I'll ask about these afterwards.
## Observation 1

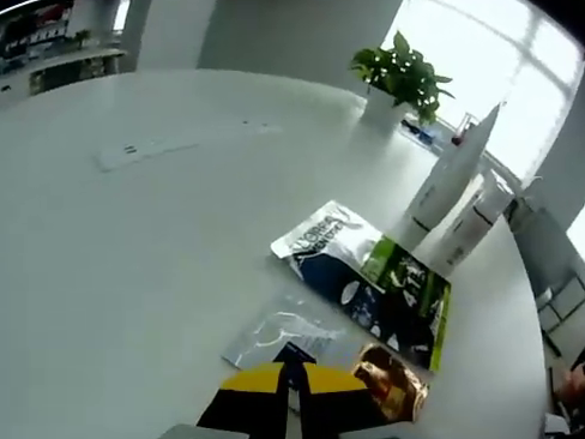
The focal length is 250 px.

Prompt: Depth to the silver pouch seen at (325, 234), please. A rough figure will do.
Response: About 21 cm from the camera.

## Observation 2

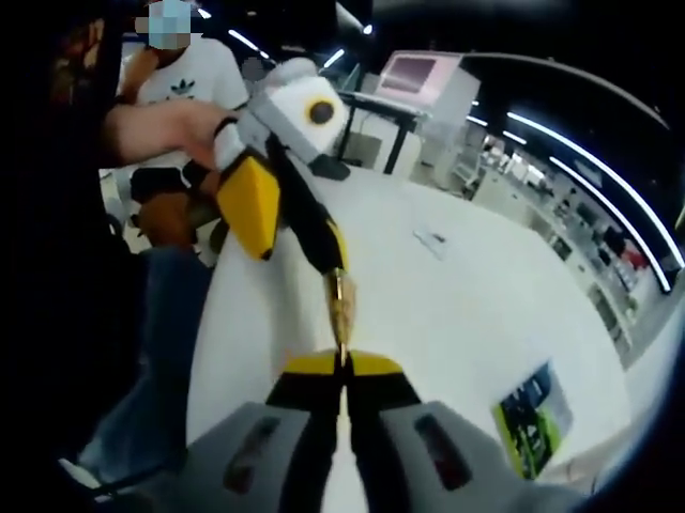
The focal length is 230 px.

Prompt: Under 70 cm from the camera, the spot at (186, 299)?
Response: Yes.

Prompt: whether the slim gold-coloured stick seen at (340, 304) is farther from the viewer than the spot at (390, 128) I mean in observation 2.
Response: No.

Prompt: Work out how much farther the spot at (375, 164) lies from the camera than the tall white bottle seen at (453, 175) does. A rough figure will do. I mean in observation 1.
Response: The spot at (375, 164) sits 23 cm further back.

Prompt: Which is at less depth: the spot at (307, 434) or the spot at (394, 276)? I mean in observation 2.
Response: The spot at (307, 434) is the nearer one.

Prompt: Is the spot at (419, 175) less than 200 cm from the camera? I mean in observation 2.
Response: No.

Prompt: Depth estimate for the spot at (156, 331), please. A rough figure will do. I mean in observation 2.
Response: The spot at (156, 331) sits about 20 cm away.

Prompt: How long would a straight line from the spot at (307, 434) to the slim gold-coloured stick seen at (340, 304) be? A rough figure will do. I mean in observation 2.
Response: Best guess: 8 cm.

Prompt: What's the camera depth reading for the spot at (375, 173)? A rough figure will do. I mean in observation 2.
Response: The camera is 49 cm from the spot at (375, 173).

